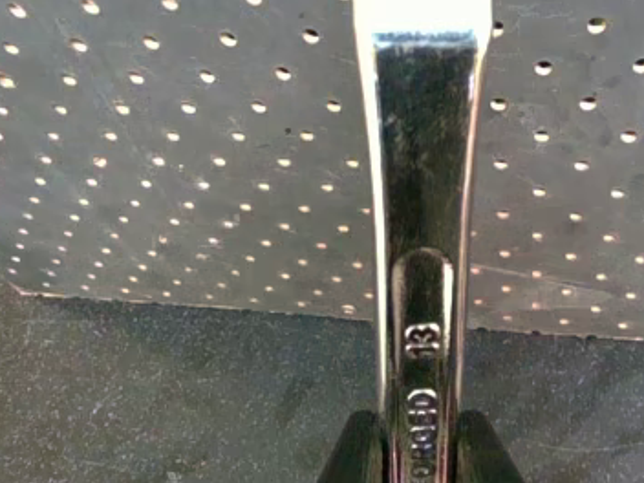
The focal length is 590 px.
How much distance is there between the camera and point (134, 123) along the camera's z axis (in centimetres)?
22.5

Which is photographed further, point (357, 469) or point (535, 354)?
point (535, 354)

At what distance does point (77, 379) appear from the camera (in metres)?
0.344

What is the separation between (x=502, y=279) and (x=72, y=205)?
0.195 m

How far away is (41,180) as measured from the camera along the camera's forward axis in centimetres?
27.4

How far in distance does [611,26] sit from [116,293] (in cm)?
29.6

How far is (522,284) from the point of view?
0.808 feet

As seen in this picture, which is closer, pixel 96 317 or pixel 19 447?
pixel 19 447

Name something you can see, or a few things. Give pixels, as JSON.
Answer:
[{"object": "polished chrome wrench", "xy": [419, 178]}]

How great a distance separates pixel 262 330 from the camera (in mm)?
324

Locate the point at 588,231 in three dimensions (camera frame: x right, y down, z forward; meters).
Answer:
(0.098, -0.004, 0.207)

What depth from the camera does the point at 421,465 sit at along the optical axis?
0.277ft

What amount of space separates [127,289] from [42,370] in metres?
0.066

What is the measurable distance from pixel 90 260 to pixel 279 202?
13.6 cm

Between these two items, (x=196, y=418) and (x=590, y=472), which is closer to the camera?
(x=590, y=472)

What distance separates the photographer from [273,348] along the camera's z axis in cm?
31.6

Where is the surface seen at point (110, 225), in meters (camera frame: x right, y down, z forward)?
(-0.096, -0.007, 0.290)

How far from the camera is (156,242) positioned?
0.962ft
